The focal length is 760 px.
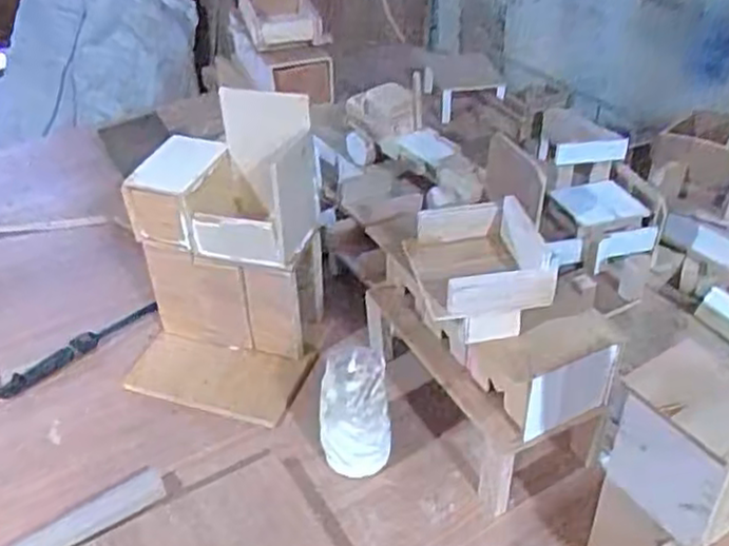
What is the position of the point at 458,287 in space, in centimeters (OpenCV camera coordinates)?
(7.1, 1.1, 57.5)

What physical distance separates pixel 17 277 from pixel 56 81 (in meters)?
1.304

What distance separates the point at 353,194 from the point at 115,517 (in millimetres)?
485

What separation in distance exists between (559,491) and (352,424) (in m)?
0.195

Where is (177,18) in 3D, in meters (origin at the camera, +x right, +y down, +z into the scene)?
(-0.489, -0.667, 1.980)

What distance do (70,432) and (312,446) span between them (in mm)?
243

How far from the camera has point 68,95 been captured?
210.7 centimetres

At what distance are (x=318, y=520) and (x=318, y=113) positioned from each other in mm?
629

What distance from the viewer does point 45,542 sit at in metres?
0.645

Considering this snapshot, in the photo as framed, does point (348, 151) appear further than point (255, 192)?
Yes

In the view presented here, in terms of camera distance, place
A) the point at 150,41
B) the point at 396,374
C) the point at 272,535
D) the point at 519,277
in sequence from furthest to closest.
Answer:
the point at 150,41
the point at 396,374
the point at 272,535
the point at 519,277

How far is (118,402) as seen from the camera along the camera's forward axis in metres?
0.778

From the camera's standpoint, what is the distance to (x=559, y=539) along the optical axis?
2.093ft

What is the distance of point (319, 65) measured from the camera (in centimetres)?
108.1

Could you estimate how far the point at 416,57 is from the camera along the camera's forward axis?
1341mm

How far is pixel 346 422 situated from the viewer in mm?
663

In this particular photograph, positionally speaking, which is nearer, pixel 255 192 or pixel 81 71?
pixel 255 192

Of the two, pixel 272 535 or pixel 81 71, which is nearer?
pixel 272 535

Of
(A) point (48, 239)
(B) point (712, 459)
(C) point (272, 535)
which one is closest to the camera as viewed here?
(B) point (712, 459)

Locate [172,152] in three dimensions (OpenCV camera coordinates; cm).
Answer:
(-19.7, -12.4, 77.4)

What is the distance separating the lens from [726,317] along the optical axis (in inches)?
28.44

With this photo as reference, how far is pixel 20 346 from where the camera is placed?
863 mm

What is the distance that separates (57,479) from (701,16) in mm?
1165
